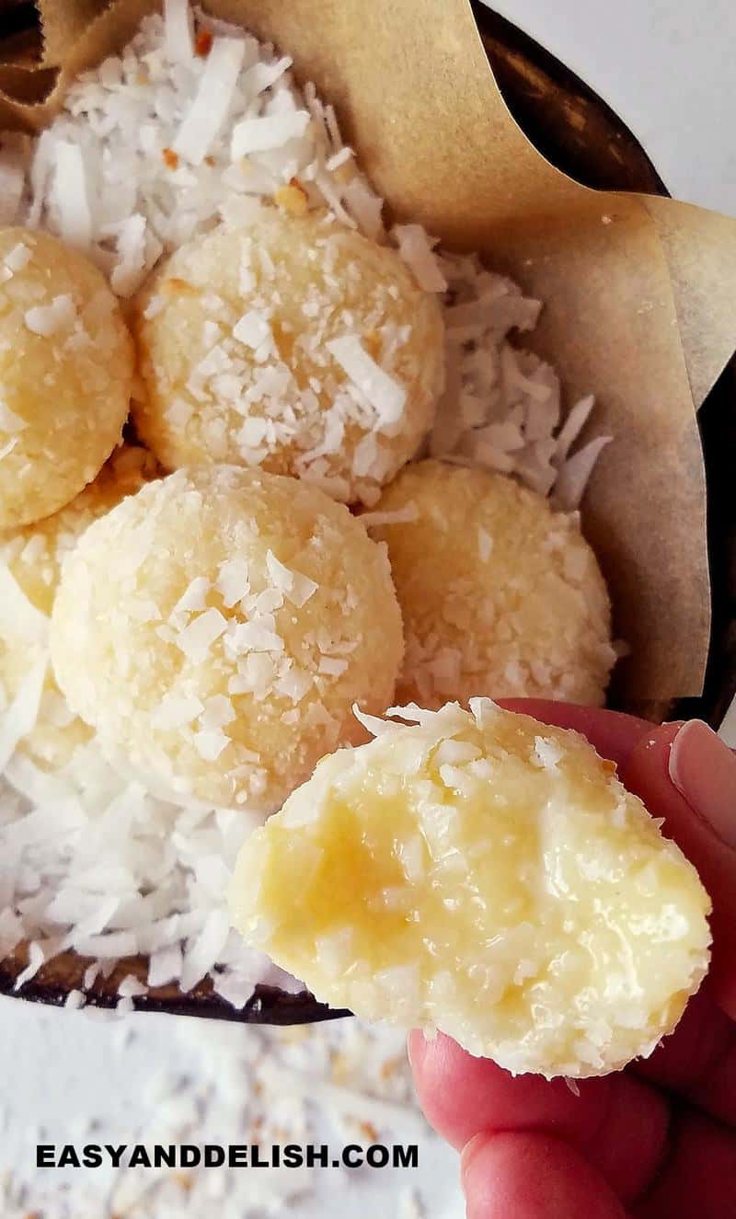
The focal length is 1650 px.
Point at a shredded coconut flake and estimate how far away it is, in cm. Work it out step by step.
Location: (211, 100)
Edge pixels: (188, 160), (234, 38)
Size in the image = √((234 − 188)² + (160 − 38)²) = 130 px
Physical size ≈ 1.4 cm
Depth = focal length × physical size ÷ size in the image = 1650 × 1.4 ÷ 130 = 17.8 cm
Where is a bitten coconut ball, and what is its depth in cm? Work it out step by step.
Location: (483, 892)
Edge pixels: (256, 830), (706, 962)
Size in the image = √((706 − 256)² + (962 − 830)²) = 469 px
Physical size ≈ 3.6 cm
Depth = focal length × physical size ÷ size in the image = 1650 × 3.6 ÷ 469 = 12.7 cm
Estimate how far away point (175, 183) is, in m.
0.174
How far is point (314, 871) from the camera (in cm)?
12.7
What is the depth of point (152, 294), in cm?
17.1
